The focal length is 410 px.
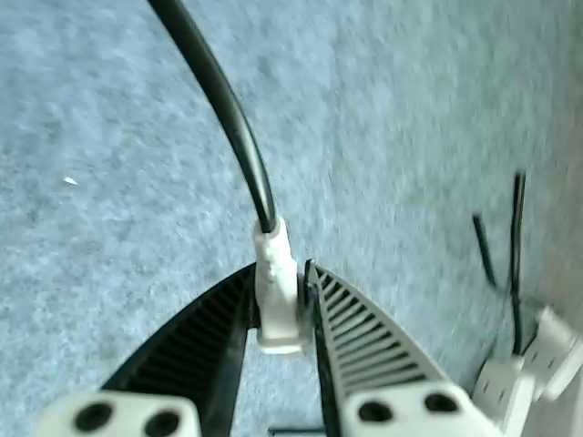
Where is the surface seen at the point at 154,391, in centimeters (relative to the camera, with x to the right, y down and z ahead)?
(-2.7, 3.4, 8.1)

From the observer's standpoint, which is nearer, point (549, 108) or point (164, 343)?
point (164, 343)

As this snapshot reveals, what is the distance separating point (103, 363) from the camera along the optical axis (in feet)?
0.501

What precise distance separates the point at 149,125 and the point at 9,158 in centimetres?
4.4

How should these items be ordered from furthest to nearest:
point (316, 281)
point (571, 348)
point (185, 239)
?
point (571, 348) → point (185, 239) → point (316, 281)

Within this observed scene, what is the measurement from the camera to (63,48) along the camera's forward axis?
129mm

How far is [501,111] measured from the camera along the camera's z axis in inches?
9.69

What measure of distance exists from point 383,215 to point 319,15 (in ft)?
0.324

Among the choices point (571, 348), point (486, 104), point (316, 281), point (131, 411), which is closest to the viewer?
point (131, 411)

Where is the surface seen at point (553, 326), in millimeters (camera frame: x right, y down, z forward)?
(194, 79, 305)

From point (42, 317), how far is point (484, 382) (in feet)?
0.888

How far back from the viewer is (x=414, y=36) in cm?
20.1

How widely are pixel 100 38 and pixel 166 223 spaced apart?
0.065 m

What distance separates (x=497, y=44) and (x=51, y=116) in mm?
228

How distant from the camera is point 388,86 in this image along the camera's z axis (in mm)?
198

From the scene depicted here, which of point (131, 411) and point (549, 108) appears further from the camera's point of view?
point (549, 108)

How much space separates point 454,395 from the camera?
7.8cm

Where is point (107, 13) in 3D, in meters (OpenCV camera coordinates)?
(-0.059, -0.067, 0.133)

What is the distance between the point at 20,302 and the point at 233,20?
4.87 inches

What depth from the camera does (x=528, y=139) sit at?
265 mm

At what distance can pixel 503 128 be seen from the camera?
249 mm

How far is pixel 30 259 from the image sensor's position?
0.443ft
